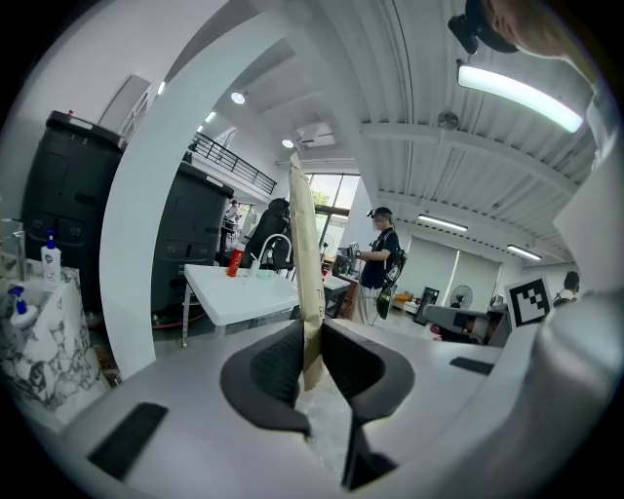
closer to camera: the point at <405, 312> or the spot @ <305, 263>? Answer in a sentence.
In this photo, of the point at <405, 312> and the spot @ <305, 263>, the one closer to the camera is the spot @ <305, 263>.
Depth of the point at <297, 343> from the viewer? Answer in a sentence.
Seen from the camera, the point at <297, 343> lies at a depth of 9 centimetres.
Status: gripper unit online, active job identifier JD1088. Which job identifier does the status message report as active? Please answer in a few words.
Job identifier JD1088
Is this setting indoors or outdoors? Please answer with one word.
Indoors
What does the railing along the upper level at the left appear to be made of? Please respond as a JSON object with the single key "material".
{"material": "metal"}
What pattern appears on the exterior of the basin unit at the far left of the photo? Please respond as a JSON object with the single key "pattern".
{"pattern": "marble-like veining"}
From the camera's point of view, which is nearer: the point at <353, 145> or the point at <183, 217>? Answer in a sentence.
Looking at the point at <353, 145> and the point at <183, 217>, what sits nearer the lens is the point at <183, 217>.
